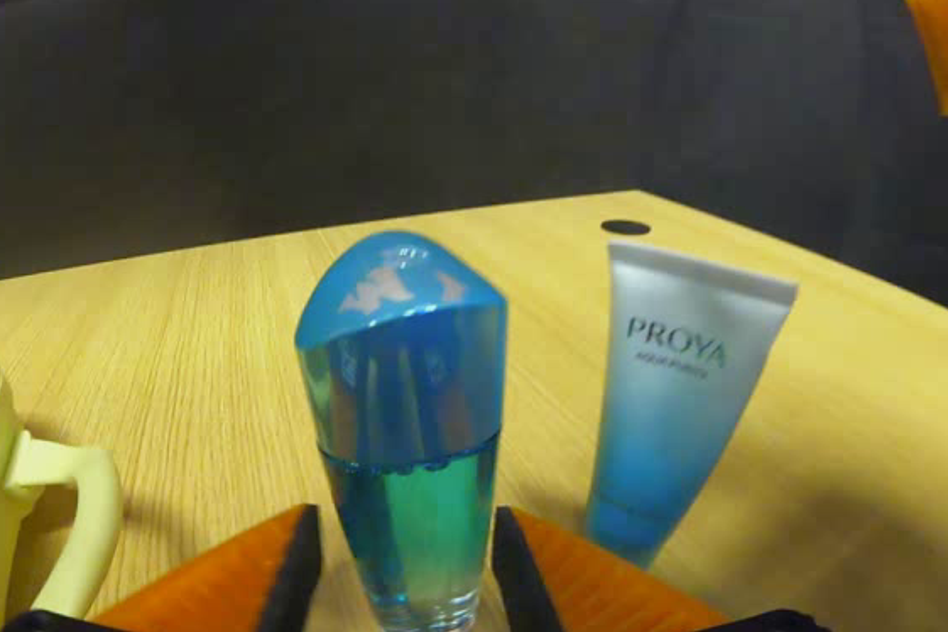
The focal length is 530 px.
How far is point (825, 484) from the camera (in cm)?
17.6
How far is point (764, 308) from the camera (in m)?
0.11
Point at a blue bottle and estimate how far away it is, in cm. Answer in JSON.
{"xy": [401, 424], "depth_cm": 9.3}
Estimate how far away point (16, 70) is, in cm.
35.9
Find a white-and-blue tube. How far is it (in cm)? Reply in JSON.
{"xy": [681, 392], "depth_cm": 12.2}
